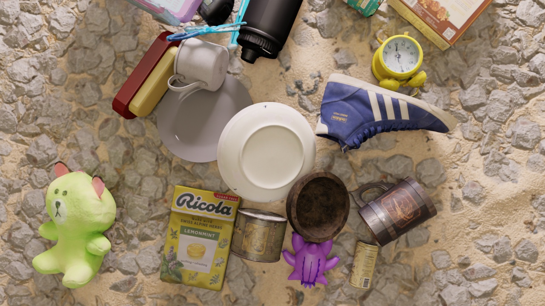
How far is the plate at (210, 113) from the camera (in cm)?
70.9
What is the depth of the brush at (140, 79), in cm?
69.4
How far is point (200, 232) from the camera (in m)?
0.686
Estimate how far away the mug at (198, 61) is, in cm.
67.7
